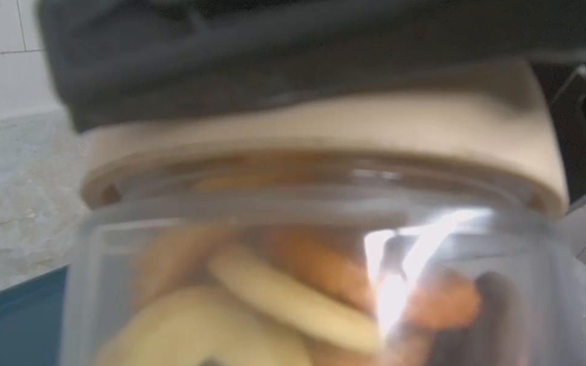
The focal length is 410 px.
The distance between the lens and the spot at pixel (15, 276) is 37.6 cm.
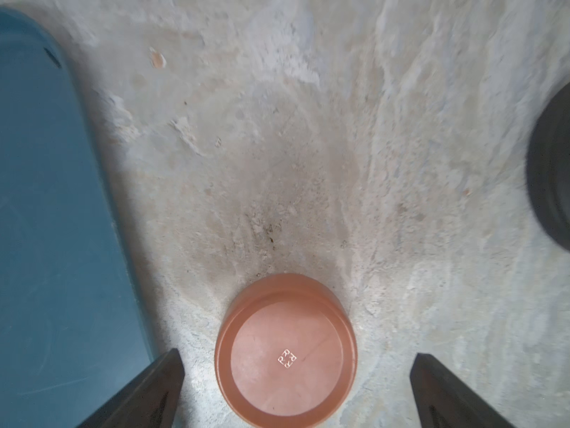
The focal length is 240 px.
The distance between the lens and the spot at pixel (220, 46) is 14.6 cm.
